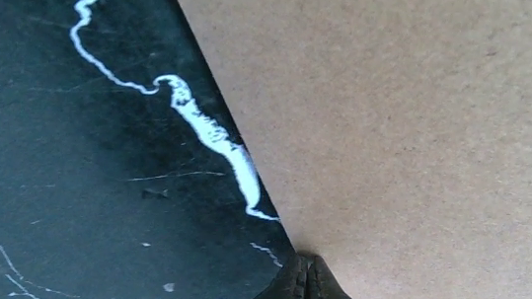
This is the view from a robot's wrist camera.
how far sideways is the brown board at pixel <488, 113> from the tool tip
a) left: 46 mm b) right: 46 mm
b
